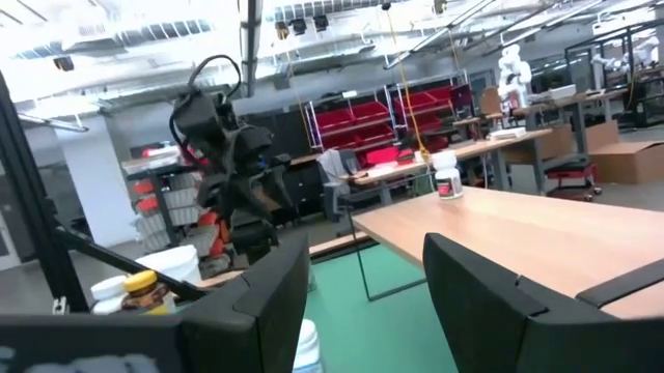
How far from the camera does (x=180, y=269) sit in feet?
6.667

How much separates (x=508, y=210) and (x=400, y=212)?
146 mm

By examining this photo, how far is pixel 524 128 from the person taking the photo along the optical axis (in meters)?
3.101

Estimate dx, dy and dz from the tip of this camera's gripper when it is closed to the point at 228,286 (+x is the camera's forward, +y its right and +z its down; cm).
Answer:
(-4.0, -3.2, 0.2)

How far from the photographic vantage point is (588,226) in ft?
0.946

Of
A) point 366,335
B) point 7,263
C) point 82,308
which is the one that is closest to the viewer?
point 366,335

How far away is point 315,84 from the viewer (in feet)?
15.180

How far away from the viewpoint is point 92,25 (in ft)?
10.411

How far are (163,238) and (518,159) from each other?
10.885 feet

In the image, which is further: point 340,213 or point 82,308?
point 340,213

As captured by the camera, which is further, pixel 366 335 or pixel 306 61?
pixel 306 61

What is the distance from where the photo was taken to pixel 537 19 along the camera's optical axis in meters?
4.379

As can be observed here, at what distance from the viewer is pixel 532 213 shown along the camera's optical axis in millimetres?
351

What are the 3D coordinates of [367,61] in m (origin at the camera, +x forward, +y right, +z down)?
(4.705, 0.486, -1.776)

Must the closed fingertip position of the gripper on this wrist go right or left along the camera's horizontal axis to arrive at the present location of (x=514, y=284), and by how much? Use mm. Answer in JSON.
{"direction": "right", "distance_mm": 27}

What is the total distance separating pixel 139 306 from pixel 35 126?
5168 mm

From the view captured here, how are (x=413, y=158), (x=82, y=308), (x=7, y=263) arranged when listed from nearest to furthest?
(x=82, y=308), (x=413, y=158), (x=7, y=263)

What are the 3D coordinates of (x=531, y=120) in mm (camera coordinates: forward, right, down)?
(3332, 1985, -673)

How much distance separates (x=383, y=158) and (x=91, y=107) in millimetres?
3854

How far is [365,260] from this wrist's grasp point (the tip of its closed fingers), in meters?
0.638

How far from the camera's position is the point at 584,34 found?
14.106ft

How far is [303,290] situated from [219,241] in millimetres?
3167

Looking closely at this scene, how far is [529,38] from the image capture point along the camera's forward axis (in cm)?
433.5

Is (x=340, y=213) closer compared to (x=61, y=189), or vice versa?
(x=340, y=213)

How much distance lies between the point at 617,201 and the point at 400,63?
3.014 m

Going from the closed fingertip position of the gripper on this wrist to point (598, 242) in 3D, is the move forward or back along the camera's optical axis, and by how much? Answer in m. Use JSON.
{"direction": "forward", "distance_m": 0.147}

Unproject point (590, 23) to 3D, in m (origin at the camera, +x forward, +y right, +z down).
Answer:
(4.309, 3.340, -2.137)
